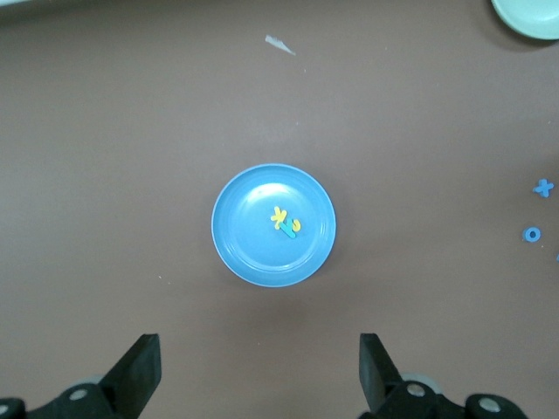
Wrist-cam up/down from the gripper's centerline toward the blue plate at column 272, row 217: up
TCP approach distance the blue plate at column 272, row 217: 15.5 inches
